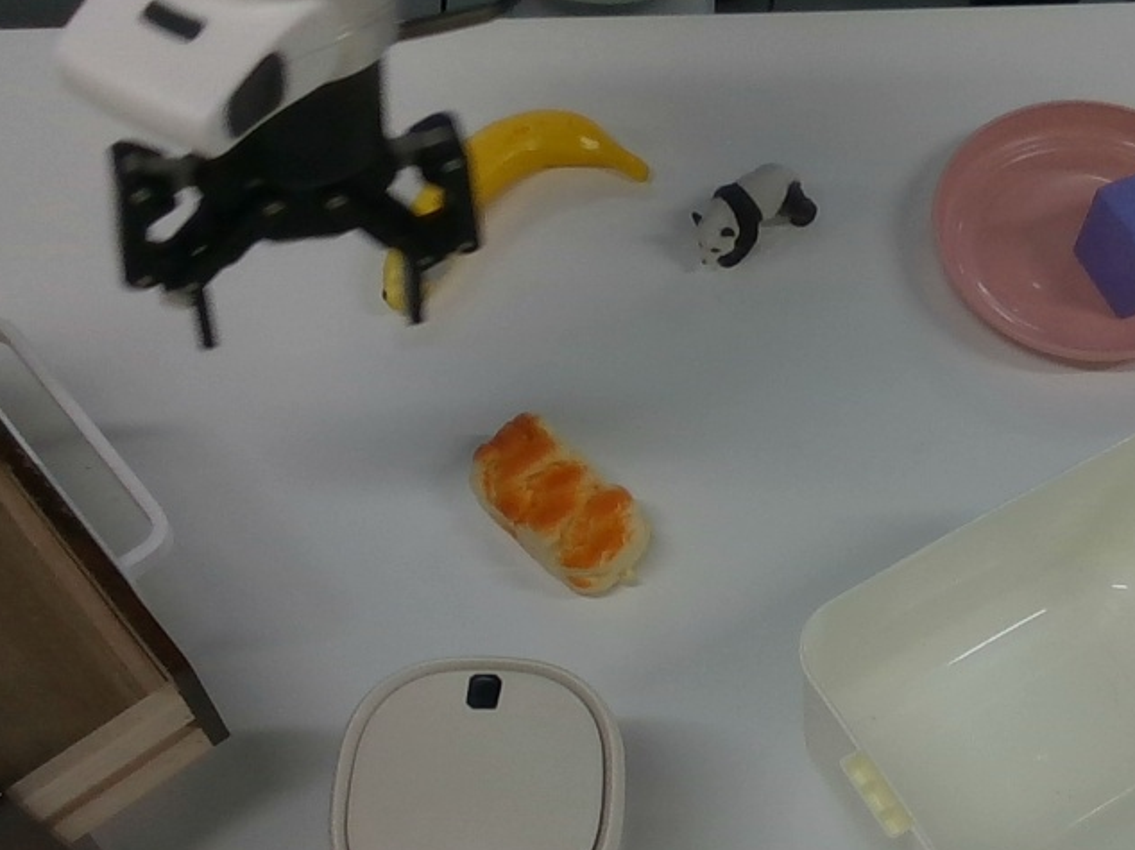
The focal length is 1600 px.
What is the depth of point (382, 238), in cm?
68.1
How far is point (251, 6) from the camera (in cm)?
53.4
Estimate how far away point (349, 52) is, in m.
0.57
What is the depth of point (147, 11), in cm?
53.3
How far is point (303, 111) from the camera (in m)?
0.59
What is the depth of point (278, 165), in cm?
60.6
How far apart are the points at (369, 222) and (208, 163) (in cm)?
7.0
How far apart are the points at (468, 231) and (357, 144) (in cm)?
9.1
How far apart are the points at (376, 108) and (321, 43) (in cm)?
6.3
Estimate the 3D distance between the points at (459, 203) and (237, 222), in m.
0.09
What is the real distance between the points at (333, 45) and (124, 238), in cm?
14.5
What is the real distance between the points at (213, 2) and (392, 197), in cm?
16.6
